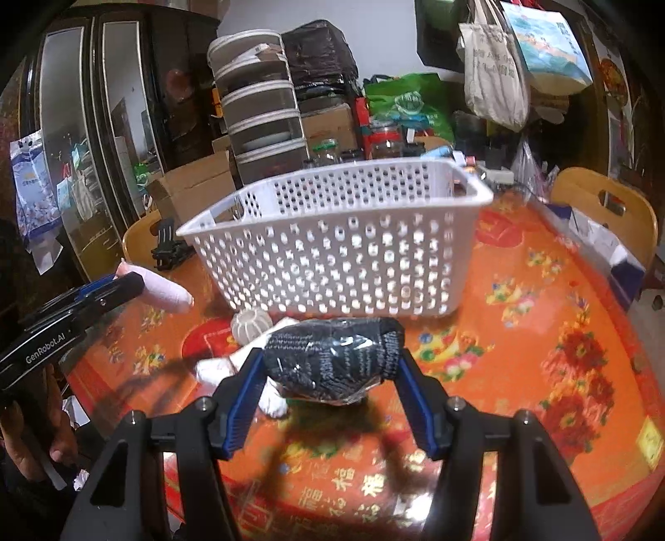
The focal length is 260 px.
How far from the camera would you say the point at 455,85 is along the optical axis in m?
0.887

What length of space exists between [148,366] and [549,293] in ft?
1.664

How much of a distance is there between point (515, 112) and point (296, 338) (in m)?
0.920

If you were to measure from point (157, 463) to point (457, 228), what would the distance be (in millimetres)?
210

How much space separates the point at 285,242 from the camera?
205 mm

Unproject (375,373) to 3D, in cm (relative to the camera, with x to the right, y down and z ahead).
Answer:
(2.0, 3.7, 10.3)

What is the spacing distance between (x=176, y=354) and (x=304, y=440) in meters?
0.201

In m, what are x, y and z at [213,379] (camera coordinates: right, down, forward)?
(-0.104, 0.083, 0.201)

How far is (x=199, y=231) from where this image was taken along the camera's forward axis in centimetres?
22.0

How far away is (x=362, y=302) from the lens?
23.5 centimetres

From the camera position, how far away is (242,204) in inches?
13.69

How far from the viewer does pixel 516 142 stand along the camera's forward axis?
0.632 m

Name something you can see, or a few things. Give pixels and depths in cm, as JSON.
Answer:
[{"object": "ribbed white ball", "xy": [249, 325], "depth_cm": 23.7}, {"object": "basket", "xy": [333, 267], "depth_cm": 21.0}, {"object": "red patterned bench", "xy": [540, 341], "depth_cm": 17.7}]

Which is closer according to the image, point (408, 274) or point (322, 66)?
point (408, 274)

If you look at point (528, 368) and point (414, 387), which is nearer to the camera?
point (414, 387)

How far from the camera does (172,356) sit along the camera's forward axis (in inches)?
10.51

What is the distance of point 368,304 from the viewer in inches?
9.21

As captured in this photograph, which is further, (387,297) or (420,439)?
(387,297)
